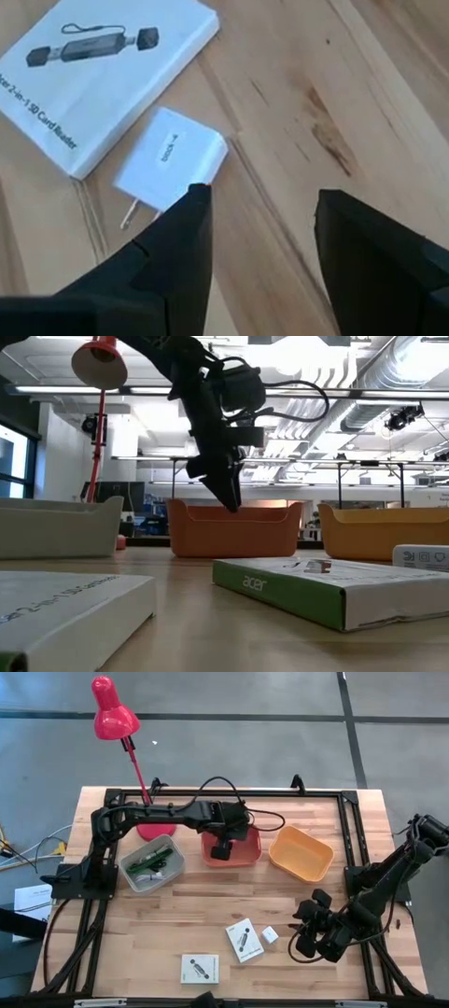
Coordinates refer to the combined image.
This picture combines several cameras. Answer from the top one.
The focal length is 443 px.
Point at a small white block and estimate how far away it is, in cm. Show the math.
Position in the image: (172, 156)
Edges: (148, 205), (198, 121)
Size in pixels = sqrt((198 - 148)^2 + (205 - 121)^2) = 98 px
Real size ≈ 4.5 cm
Distance from the camera = focal length * real size / size in pixels = 443 * 4.5 / 98 = 20.3 cm
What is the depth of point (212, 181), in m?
0.227
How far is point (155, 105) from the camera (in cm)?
24.6
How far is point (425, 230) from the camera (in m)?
0.206
